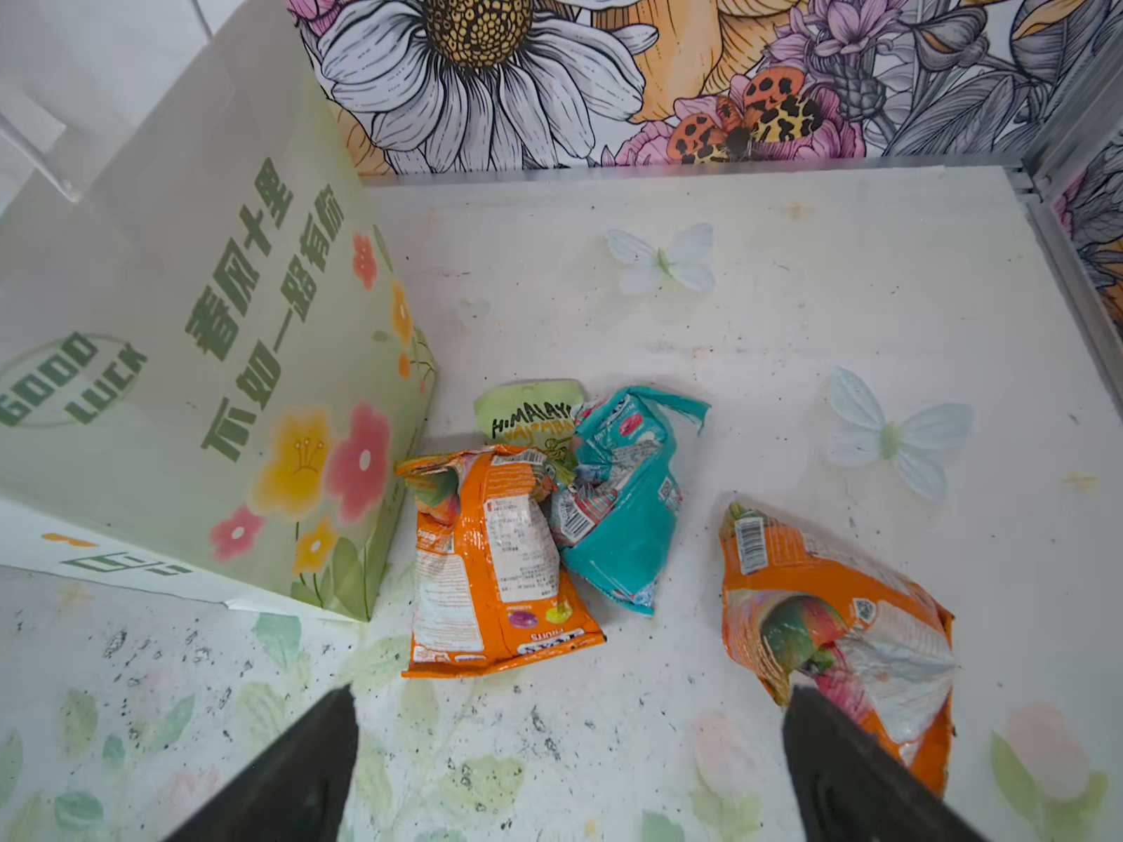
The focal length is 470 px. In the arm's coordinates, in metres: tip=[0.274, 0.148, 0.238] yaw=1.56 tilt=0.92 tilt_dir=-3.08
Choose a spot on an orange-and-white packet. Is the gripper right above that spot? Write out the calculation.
Orange-and-white packet: pixel (502, 615)
Spot straight below the gripper: (600, 698)
Gap right in the picture: about -0.056 m
Gap up in the picture: about 0.042 m
Picture right, in the arm's axes = (cos(yaw), sin(yaw)) = (cos(1.56), sin(1.56)) = (0.011, 1.000)
Picture up, in the arm's axes = (-sin(yaw), cos(yaw)) = (-1.000, 0.011)
Move = gap right * picture right + gap up * picture up = -0.056 * (0.011, 1.000) + 0.042 * (-1.000, 0.011) = (-0.043, -0.056) m
Target = tip + move = (0.274, 0.148) + (-0.043, -0.056) = (0.231, 0.092) m
Distance to move = sqrt((-0.043)^2 + (-0.056)^2) = 0.071 m
Lined up (within 0.02 m)? 0.071 >= 0.02, so no
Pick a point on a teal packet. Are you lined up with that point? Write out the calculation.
Teal packet: pixel (614, 516)
Spot straight below the gripper: (600, 698)
Gap right in the picture: about 0.014 m
Gap up in the picture: about 0.092 m
Picture right, in the arm's axes = (cos(yaw), sin(yaw)) = (cos(1.56), sin(1.56)) = (0.011, 1.000)
Picture up, in the arm's axes = (-sin(yaw), cos(yaw)) = (-1.000, 0.011)
Move = gap right * picture right + gap up * picture up = 0.014 * (0.011, 1.000) + 0.092 * (-1.000, 0.011) = (-0.092, 0.015) m
Target = tip + move = (0.274, 0.148) + (-0.092, 0.015) = (0.182, 0.163) m
Distance to move = sqrt((-0.092)^2 + 0.015^2) = 0.093 m
Lined up (within 0.02 m)? 0.093 >= 0.02, so no
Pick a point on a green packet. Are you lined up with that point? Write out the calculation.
Green packet: pixel (525, 413)
Spot straight below the gripper: (600, 698)
Gap right in the picture: about -0.050 m
Gap up in the picture: about 0.183 m
Picture right, in the arm's axes = (cos(yaw), sin(yaw)) = (cos(1.56), sin(1.56)) = (0.011, 1.000)
Picture up, in the arm's axes = (-sin(yaw), cos(yaw)) = (-1.000, 0.011)
Move = gap right * picture right + gap up * picture up = -0.050 * (0.011, 1.000) + 0.183 * (-1.000, 0.011) = (-0.184, -0.048) m
Target = tip + move = (0.274, 0.148) + (-0.184, -0.048) = (0.090, 0.100) m
Distance to move = sqrt((-0.184)^2 + (-0.048)^2) = 0.190 m
Lined up (within 0.02 m)? 0.190 >= 0.02, so no
